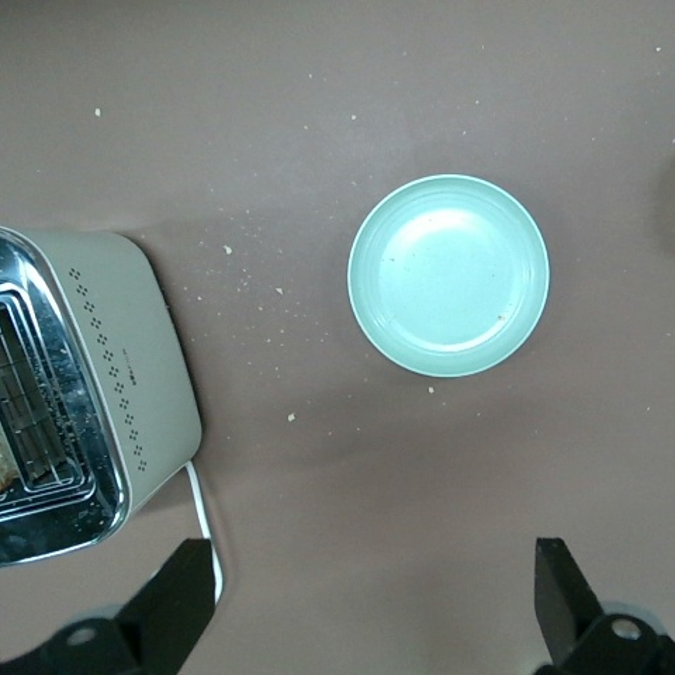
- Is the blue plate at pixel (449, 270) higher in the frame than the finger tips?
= yes
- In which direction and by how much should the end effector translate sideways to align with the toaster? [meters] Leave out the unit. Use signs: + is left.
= 0.230
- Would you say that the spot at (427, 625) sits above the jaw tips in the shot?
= no
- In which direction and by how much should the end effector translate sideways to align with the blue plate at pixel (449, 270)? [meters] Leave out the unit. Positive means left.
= -0.048
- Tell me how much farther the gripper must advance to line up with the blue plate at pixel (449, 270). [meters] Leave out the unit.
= 0.400
